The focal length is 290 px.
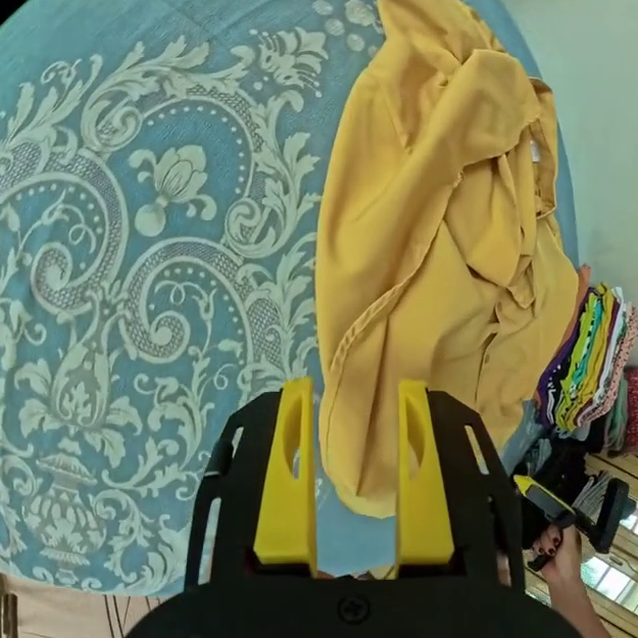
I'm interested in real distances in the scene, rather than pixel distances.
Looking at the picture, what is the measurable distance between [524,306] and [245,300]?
43.2 cm

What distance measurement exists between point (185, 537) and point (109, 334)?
19.5cm

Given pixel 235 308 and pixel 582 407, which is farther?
pixel 582 407

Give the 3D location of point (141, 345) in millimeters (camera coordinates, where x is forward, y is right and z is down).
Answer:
(177, -121, 12)

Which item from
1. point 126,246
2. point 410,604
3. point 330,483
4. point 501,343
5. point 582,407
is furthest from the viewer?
point 582,407

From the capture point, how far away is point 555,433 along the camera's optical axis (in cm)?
86.2

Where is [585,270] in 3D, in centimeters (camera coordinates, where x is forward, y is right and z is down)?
(64.0, 78.0, -20.5)

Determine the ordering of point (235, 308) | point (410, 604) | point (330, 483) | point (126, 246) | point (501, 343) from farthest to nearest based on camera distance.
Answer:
point (501, 343) > point (330, 483) > point (235, 308) > point (126, 246) > point (410, 604)

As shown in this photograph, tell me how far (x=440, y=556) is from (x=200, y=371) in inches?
7.67

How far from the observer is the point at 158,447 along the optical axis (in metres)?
0.188

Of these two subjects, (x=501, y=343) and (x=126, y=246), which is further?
(x=501, y=343)

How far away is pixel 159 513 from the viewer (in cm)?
18.9

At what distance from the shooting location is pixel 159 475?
0.620 feet

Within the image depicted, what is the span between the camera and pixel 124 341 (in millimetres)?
170

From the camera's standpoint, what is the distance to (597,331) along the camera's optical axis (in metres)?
0.573

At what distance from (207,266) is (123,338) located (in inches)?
2.91

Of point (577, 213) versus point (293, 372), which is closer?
point (293, 372)

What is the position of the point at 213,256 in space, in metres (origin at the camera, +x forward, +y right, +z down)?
(0.196, -0.072, -0.045)

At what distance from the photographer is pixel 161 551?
188 millimetres

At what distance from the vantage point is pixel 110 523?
6.43 inches

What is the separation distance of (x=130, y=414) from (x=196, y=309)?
0.089 meters

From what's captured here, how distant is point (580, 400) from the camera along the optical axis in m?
0.535

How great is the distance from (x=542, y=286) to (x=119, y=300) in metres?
0.588
